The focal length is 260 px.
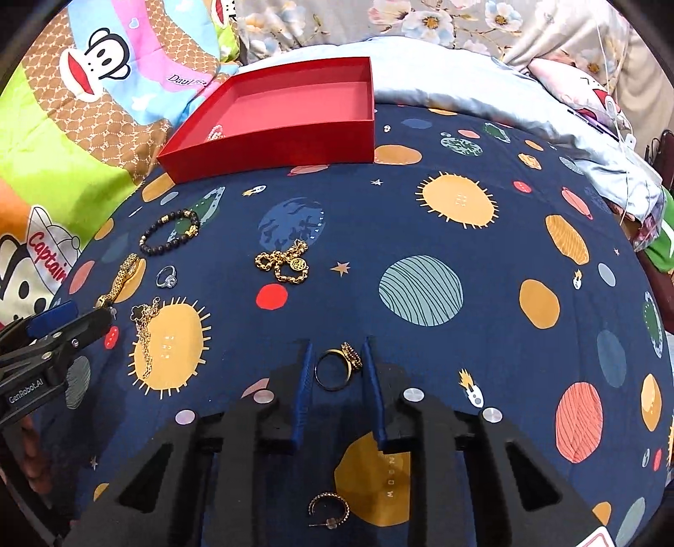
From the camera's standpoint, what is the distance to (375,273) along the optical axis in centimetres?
15.4

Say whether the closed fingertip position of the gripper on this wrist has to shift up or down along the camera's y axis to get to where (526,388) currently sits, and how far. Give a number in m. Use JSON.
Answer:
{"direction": "down", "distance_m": 0.019}

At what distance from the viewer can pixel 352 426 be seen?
10.6cm

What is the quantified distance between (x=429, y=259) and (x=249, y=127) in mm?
299

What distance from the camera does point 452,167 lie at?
0.714ft

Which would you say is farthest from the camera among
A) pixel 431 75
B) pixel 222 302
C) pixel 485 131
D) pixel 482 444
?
pixel 431 75

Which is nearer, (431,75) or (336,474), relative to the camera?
(336,474)

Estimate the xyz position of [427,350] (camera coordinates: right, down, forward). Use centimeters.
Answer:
(4.5, 3.4, 12.4)

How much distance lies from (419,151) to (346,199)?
115 millimetres

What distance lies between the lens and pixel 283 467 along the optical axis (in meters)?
0.096

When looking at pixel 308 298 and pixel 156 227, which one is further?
pixel 156 227

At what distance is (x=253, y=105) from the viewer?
1.081 ft

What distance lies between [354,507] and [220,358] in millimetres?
103

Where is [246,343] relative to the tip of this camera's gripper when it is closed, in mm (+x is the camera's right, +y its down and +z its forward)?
(-52, -3, 6)

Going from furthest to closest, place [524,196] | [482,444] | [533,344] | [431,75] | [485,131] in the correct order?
[431,75], [485,131], [524,196], [533,344], [482,444]

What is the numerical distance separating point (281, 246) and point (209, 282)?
5.5 cm

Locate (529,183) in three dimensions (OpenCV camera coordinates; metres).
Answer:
(0.199, -0.104, 0.204)

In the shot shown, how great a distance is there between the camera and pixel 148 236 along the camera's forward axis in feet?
0.667

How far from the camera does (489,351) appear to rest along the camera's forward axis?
11.8 centimetres

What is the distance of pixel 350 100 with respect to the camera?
0.992 ft

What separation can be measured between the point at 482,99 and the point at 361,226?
36.8cm

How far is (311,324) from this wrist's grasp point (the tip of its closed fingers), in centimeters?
2.3

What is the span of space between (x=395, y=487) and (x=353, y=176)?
224 millimetres

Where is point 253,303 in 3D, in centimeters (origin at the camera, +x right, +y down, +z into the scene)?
(-5.1, 1.2, 15.0)

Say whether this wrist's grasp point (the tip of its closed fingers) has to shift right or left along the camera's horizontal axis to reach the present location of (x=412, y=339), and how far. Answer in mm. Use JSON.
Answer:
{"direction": "right", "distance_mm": 37}

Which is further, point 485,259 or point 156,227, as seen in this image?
point 156,227

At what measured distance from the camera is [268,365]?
0.127m
